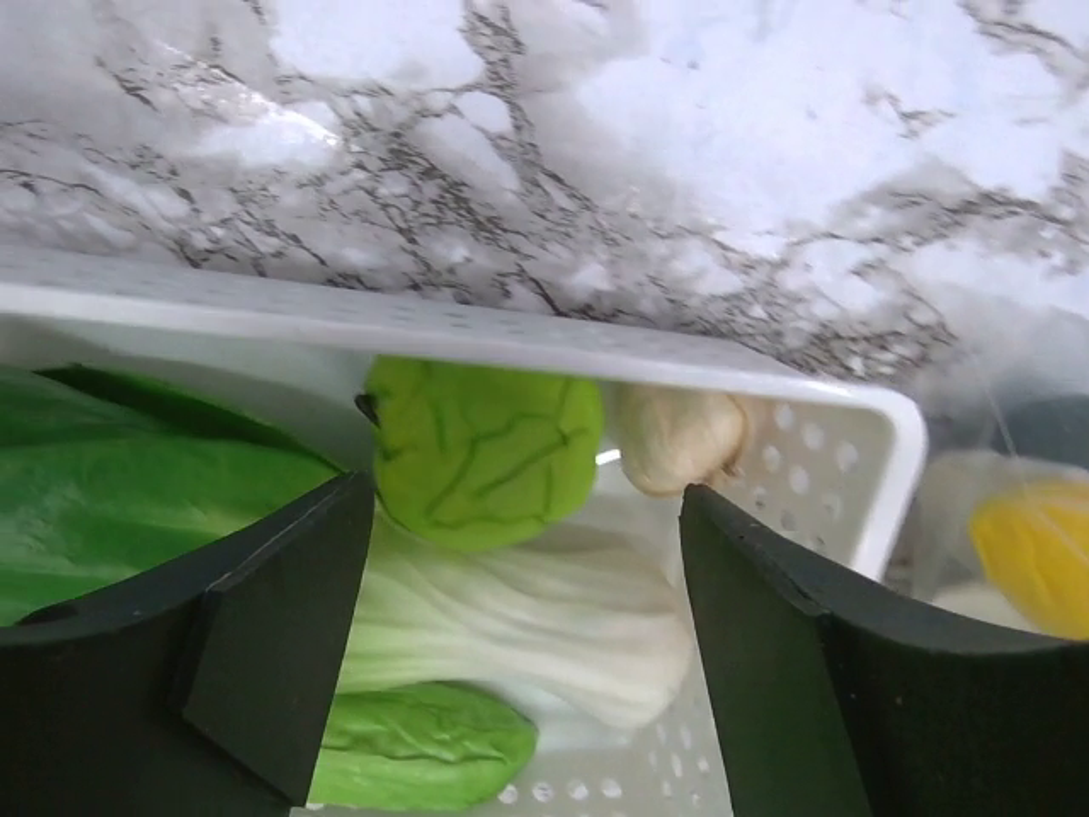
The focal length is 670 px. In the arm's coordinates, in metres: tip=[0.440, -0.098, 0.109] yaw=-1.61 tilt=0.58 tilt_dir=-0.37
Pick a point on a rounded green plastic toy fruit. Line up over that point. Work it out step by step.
Rounded green plastic toy fruit: at (485, 451)
Going straight down, the gripper lands at: (504, 458)
Gap right in the picture ≈ -0.005 m
Gap up in the picture ≈ 0.002 m
Picture right, in the arm's axes = (cos(yaw), sin(yaw)) = (cos(-1.61), sin(-1.61)) = (-0.039, -0.999)
Picture up, in the arm's axes = (-sin(yaw), cos(yaw)) = (0.999, -0.039)
Move = gap right · picture right + gap up · picture up = -0.005 · (-0.039, -0.999) + 0.002 · (0.999, -0.039) = (0.002, 0.005) m
New position = tip + move = (0.440, -0.098) + (0.002, 0.005) = (0.442, -0.093) m
Length of the move = √(0.002² + 0.005²) = 0.005 m
Already lined up (within 0.02 m)? 0.005 < 0.02, so yes
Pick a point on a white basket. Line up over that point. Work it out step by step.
White basket: at (868, 458)
Going straight down, the gripper lands at: (504, 458)
Gap right in the picture ≈ 0.092 m
Gap up in the picture ≈ -0.001 m
Picture right, in the arm's axes = (cos(yaw), sin(yaw)) = (cos(-1.61), sin(-1.61)) = (-0.039, -0.999)
Picture up, in the arm's axes = (-sin(yaw), cos(yaw)) = (0.999, -0.039)
Move = gap right · picture right + gap up · picture up = 0.092 · (-0.039, -0.999) + (-0.001) · (0.999, -0.039) = (-0.005, -0.092) m
New position = tip + move = (0.440, -0.098) + (-0.005, -0.092) = (0.435, -0.190) m
Length of the move = √((-0.005)² + (-0.092)²) = 0.092 m
Already lined up (within 0.02 m)? 0.092 ≥ 0.02, so no
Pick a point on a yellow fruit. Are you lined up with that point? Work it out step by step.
Yellow fruit: at (1030, 531)
Going straight down, the gripper lands at: (504, 458)
Gap right in the picture ≈ 0.158 m
Gap up in the picture ≈ -0.034 m
Picture right, in the arm's axes = (cos(yaw), sin(yaw)) = (cos(-1.61), sin(-1.61)) = (-0.039, -0.999)
Picture up, in the arm's axes = (-sin(yaw), cos(yaw)) = (0.999, -0.039)
Move = gap right · picture right + gap up · picture up = 0.158 · (-0.039, -0.999) + (-0.034) · (0.999, -0.039) = (-0.040, -0.157) m
New position = tip + move = (0.440, -0.098) + (-0.040, -0.157) = (0.400, -0.255) m
Length of the move = √((-0.040)² + (-0.157)²) = 0.162 m
Lined up (within 0.02 m)? 0.162 ≥ 0.02, so no
